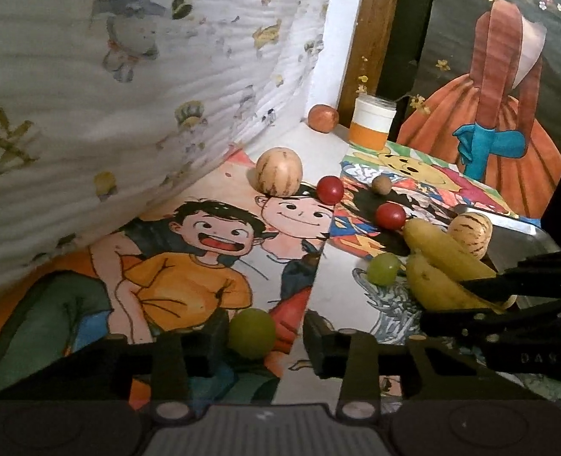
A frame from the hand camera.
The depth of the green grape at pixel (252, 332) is 5.8 inches.
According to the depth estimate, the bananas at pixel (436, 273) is 8.6 inches from the camera.
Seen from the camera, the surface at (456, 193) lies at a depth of 19.8 inches.
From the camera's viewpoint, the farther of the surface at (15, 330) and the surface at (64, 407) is the surface at (15, 330).
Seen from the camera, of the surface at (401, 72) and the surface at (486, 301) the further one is the surface at (401, 72).
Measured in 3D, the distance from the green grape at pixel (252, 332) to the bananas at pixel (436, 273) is 5.9 inches.
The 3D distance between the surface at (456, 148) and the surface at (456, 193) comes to 17.6 inches.
